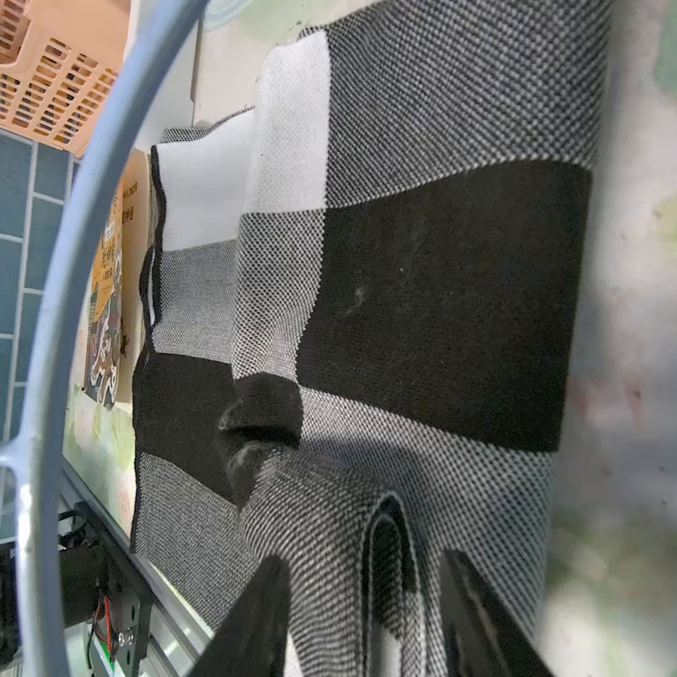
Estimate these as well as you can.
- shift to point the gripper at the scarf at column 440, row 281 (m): right: 0.028 / up: 0.051
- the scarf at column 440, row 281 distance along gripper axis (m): 0.060
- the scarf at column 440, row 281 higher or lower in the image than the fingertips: higher
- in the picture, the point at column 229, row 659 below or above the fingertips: below
